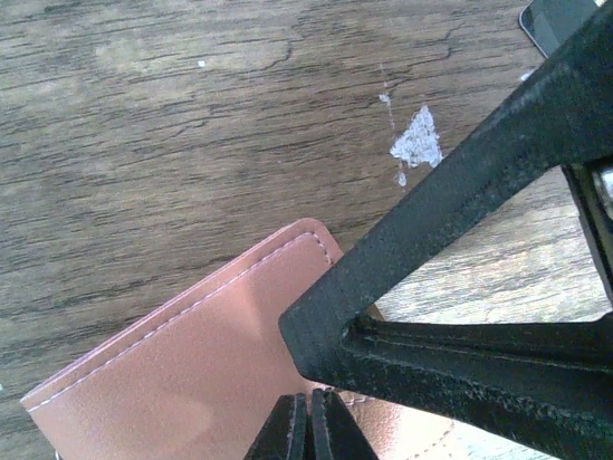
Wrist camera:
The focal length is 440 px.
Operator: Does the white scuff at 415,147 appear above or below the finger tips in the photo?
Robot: above
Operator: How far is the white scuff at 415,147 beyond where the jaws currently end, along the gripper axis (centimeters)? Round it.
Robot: 5
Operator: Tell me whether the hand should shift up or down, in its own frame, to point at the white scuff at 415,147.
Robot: up
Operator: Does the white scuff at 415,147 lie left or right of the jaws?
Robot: right
